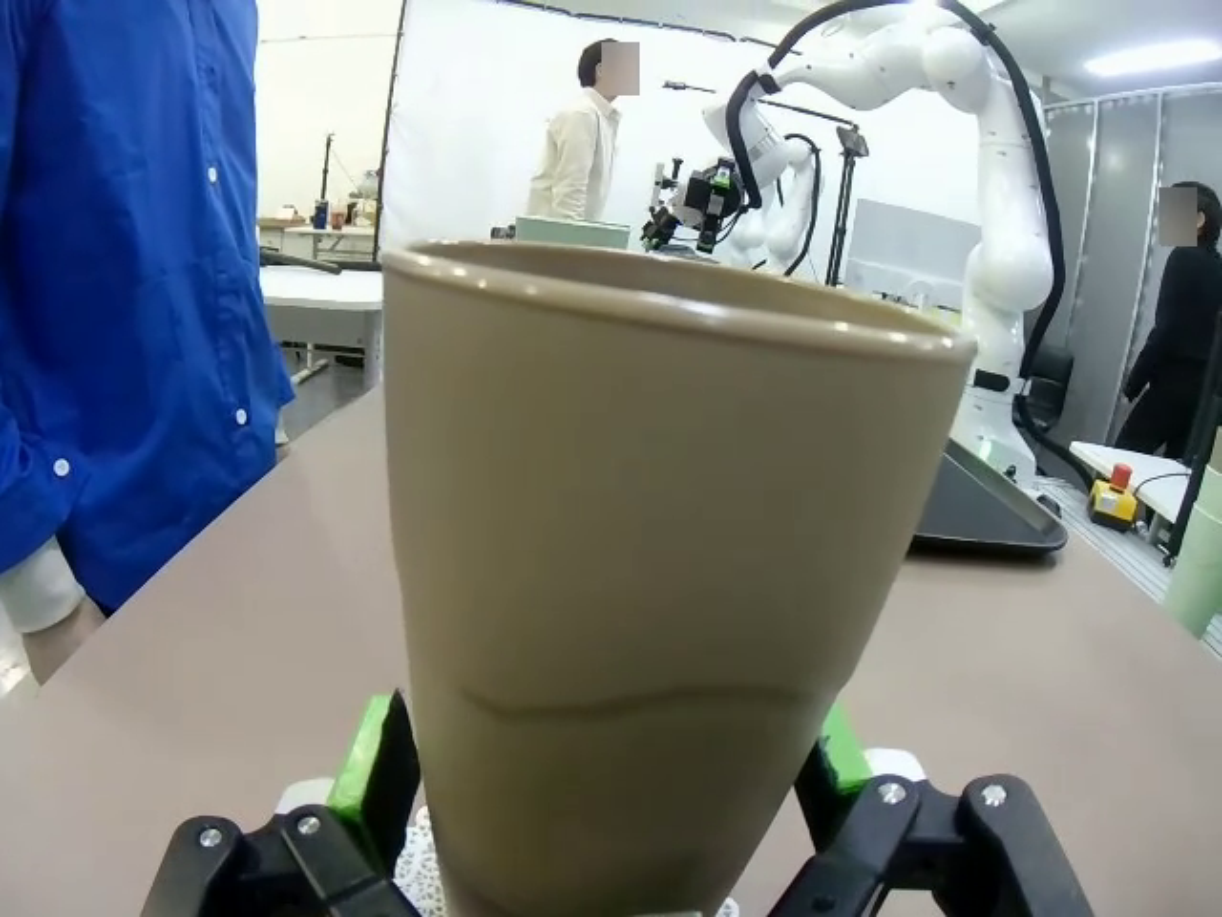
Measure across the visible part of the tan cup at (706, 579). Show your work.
Actual size ~ 6.4 cm
Edges: (400, 579), (892, 579)
Size in pixels = 892 - 400 = 492 px
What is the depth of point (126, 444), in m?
0.462
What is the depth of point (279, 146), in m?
3.477
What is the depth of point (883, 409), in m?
0.065
